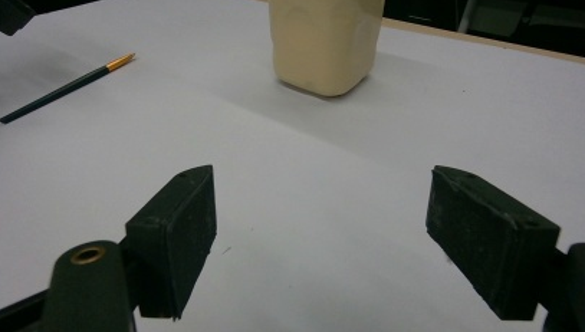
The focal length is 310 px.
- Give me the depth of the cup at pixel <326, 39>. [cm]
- Roughly 24.7 cm from the viewpoint.
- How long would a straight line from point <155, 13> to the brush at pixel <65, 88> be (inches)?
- Somewhere around 9.6 in.
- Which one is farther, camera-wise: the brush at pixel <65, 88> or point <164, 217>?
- The brush at pixel <65, 88> lies farther out.
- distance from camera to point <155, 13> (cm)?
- Its depth is about 48.8 cm.
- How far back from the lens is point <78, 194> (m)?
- Its depth is about 0.207 m.
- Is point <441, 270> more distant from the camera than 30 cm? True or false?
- False.
